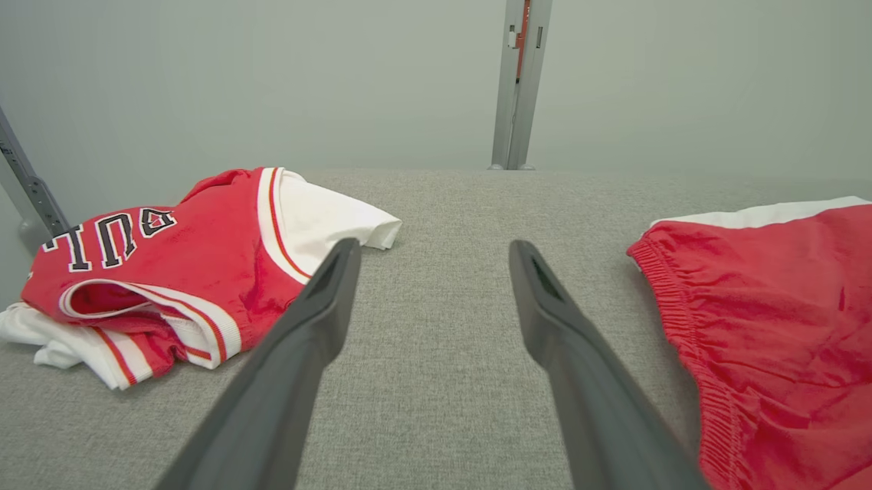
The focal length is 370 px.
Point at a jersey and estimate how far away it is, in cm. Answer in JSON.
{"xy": [178, 273], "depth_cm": 24.2}
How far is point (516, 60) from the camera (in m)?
0.678
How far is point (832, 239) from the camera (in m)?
0.282
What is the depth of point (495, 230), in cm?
32.6
